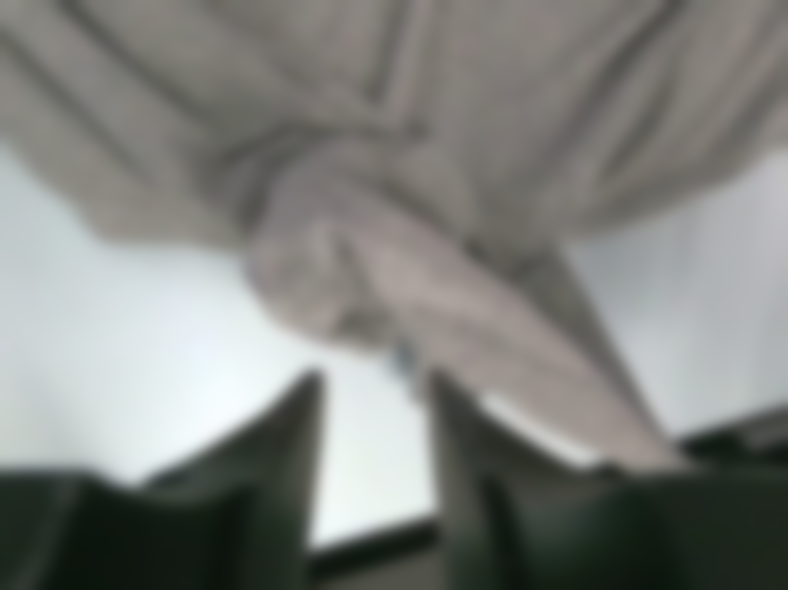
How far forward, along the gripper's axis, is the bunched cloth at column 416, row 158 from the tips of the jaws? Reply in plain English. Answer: Roughly 0.152m.
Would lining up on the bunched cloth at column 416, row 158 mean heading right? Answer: yes
